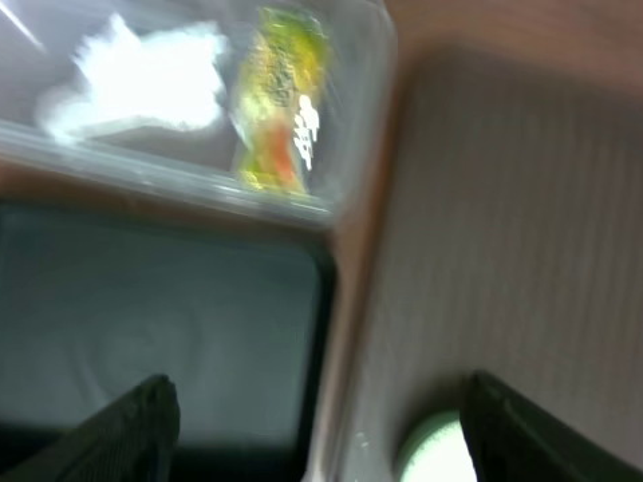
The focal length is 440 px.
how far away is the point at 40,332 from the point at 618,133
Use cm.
Around 51.1 cm
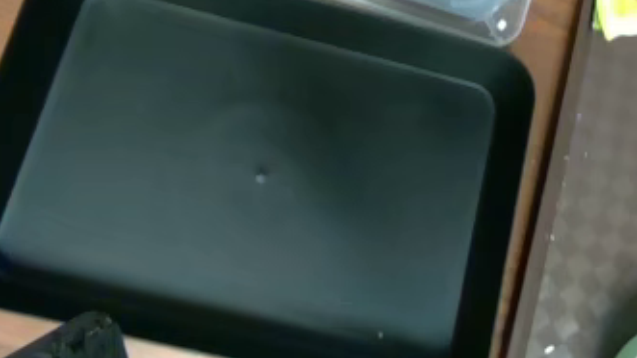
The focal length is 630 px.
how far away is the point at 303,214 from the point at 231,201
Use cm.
Around 3.9 cm
